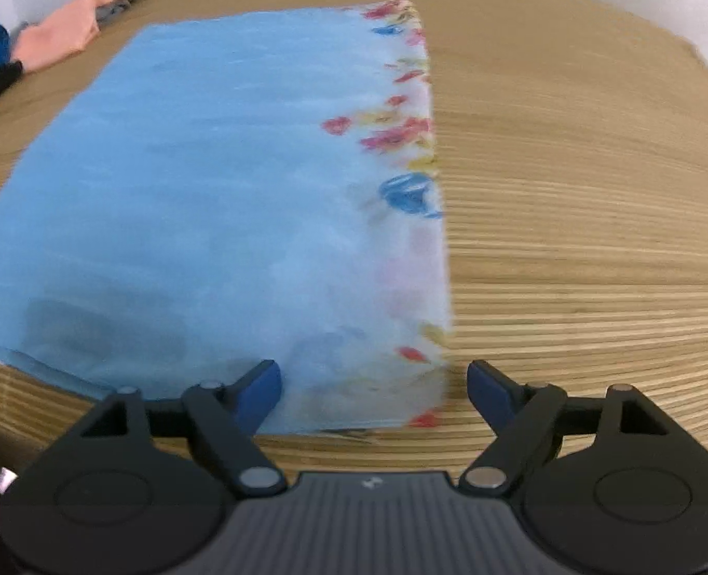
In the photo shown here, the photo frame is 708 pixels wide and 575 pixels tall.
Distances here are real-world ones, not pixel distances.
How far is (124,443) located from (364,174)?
178mm

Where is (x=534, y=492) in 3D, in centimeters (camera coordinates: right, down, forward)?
(2.9, 3.3, 5.1)

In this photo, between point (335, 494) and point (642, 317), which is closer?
point (335, 494)

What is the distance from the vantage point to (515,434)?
0.072m

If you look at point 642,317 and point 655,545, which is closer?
point 655,545

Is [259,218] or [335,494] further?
[259,218]

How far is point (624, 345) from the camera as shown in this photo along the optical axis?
0.524 ft

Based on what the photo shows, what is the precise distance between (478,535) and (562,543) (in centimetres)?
1.2

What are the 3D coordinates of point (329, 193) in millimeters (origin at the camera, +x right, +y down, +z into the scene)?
(-13, -49, 199)

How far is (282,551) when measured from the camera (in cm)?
4.2

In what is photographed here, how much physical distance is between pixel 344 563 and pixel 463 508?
0.020 meters

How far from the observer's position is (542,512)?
4.6cm

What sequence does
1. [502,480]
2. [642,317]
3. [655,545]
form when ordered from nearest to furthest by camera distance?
[655,545]
[502,480]
[642,317]

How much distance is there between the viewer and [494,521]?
46 mm

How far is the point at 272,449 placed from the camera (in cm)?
14.2

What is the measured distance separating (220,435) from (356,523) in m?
0.037

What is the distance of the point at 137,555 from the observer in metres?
0.038

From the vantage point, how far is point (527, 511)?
0.047m

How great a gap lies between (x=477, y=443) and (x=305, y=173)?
16.1 cm

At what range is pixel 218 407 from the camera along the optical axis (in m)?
0.085

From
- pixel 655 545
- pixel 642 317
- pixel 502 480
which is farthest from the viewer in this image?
pixel 642 317

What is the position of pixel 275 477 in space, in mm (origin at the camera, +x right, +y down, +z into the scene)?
(-14, 32, 60)

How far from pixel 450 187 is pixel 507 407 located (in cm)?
14.9
